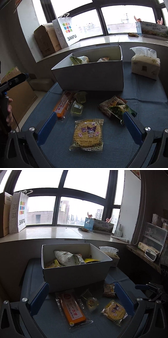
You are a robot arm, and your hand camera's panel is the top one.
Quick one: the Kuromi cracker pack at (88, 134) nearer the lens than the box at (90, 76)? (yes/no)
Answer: yes
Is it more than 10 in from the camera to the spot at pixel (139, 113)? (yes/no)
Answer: no
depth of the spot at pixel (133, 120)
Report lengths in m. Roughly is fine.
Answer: about 0.07 m
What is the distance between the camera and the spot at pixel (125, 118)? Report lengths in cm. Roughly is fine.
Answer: about 9 cm
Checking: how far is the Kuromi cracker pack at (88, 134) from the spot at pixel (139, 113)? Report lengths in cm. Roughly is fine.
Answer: about 16 cm
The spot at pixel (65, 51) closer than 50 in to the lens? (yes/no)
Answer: yes
